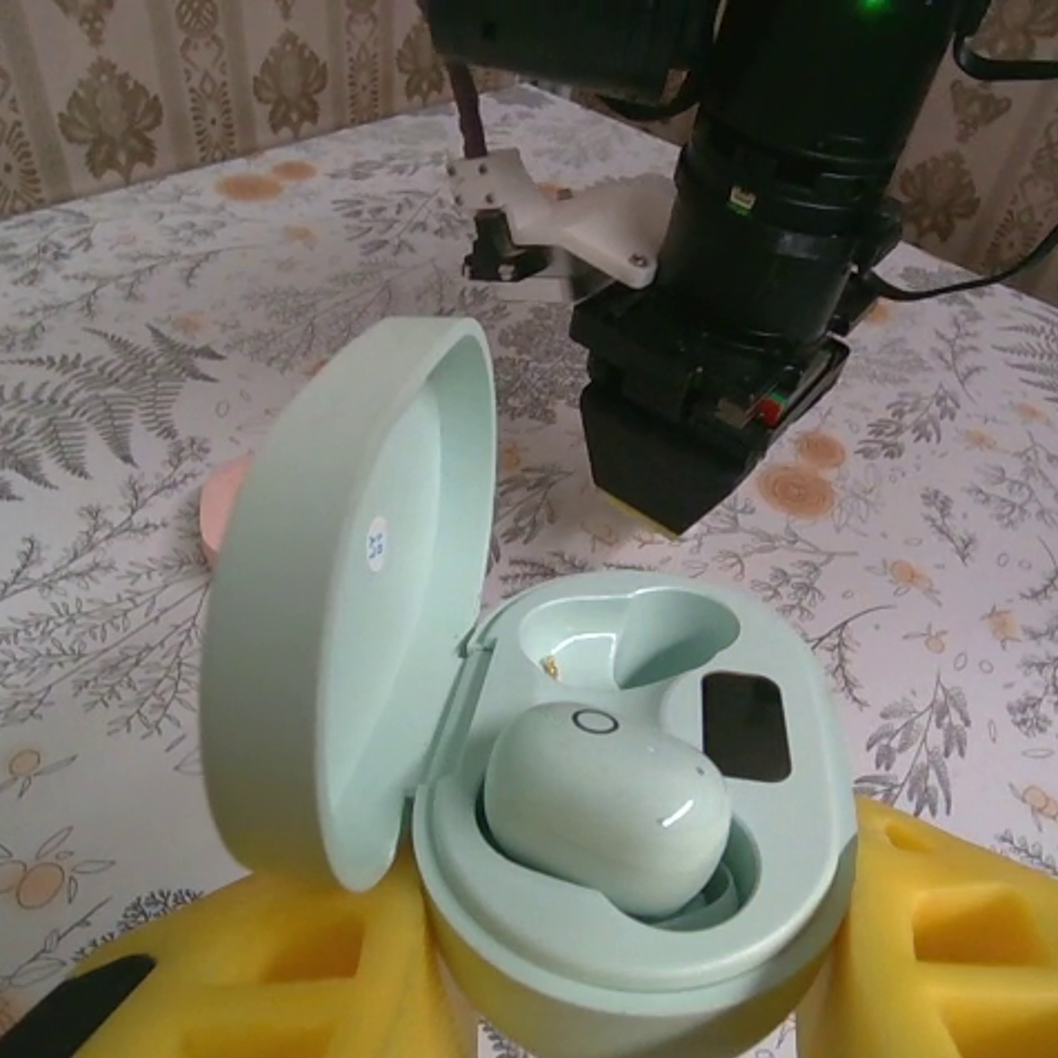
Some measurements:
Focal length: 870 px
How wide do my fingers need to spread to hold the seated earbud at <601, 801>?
0.013m
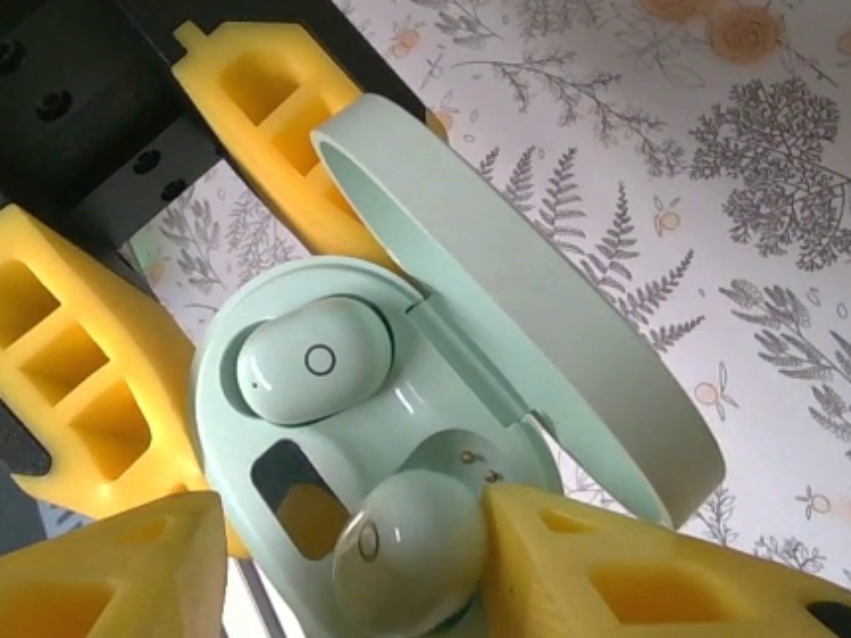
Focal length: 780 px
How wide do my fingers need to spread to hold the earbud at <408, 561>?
0.016m
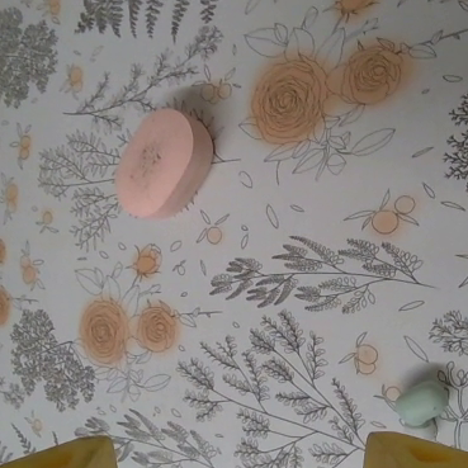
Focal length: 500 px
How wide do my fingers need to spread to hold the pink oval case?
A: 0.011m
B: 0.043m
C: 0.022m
B
